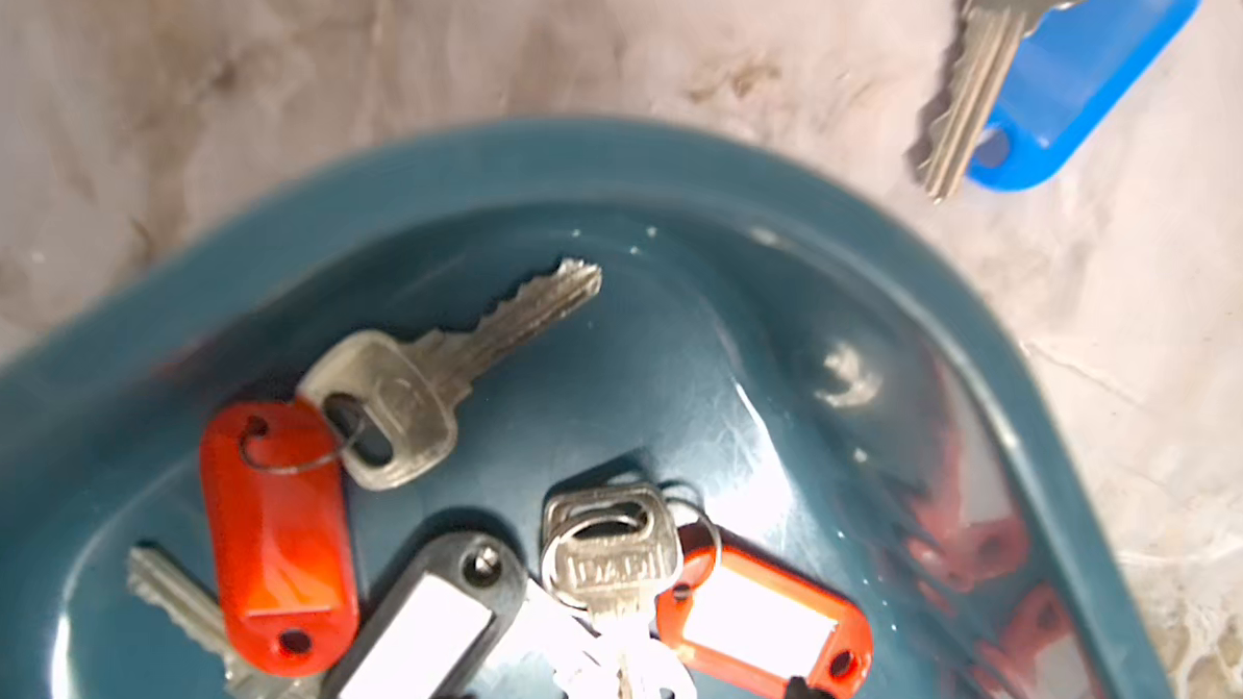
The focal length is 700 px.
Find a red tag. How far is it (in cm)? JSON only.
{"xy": [277, 515], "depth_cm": 11.2}
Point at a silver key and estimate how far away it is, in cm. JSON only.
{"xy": [409, 384], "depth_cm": 11.5}
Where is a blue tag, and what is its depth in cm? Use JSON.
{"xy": [1090, 50], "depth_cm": 11.4}
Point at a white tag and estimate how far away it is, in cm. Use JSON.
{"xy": [437, 623], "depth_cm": 12.1}
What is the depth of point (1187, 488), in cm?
14.8
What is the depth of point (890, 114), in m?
0.118
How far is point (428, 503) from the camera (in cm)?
12.1
